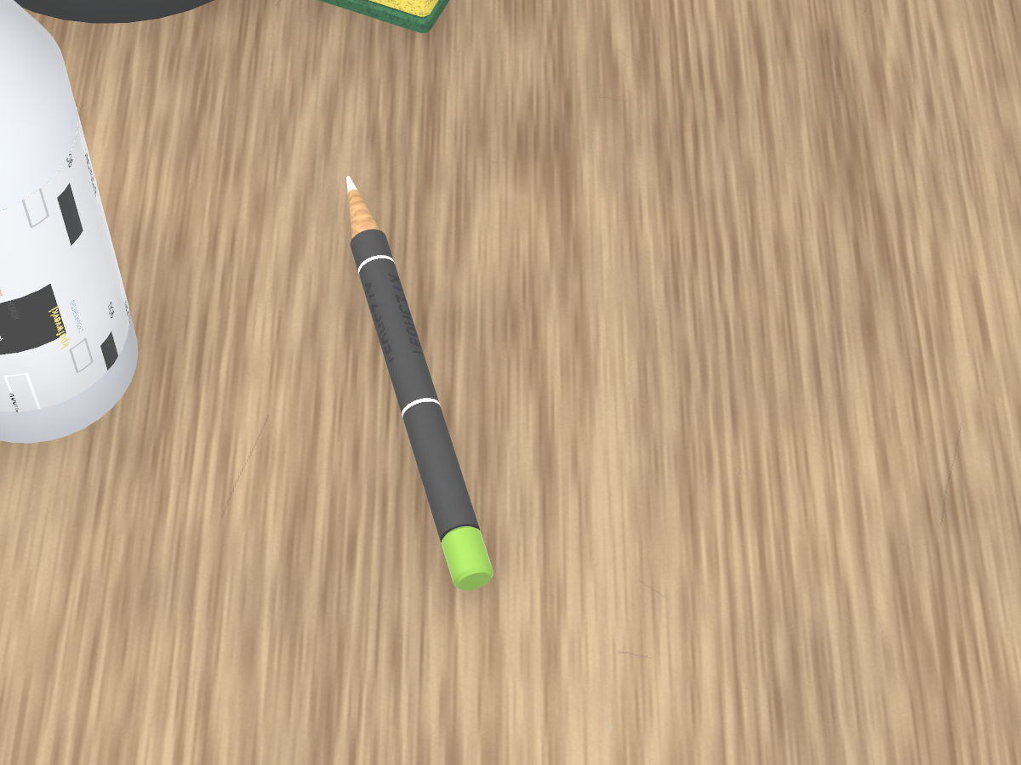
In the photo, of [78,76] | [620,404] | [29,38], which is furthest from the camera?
[78,76]

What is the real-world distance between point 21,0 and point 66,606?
0.211 m

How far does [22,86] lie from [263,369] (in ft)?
0.400

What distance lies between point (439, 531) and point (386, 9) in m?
0.185

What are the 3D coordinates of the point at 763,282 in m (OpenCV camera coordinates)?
(0.071, -0.028, 0.507)

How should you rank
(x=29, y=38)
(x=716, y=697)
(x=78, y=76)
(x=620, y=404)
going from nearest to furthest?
1. (x=29, y=38)
2. (x=716, y=697)
3. (x=620, y=404)
4. (x=78, y=76)

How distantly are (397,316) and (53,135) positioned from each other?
117mm

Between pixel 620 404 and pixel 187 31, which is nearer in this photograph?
pixel 620 404

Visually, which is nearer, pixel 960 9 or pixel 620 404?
pixel 620 404

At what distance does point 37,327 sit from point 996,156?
28.0 cm

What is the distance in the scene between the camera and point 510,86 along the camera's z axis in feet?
1.797

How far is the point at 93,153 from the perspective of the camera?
1.738 feet

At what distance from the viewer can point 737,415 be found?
48.2 cm

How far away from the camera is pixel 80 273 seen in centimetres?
43.5

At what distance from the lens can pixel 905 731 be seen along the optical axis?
432 mm

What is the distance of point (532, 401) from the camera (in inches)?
19.03

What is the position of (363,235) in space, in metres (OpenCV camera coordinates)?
(-0.040, -0.041, 0.501)

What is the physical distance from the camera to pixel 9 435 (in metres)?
0.471

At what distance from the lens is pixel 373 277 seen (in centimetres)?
49.4

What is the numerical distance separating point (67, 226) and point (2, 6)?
0.056 m

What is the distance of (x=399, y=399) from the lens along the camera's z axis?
18.69 inches

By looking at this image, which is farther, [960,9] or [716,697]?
[960,9]

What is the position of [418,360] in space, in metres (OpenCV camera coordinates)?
(-0.024, -0.006, 0.478)
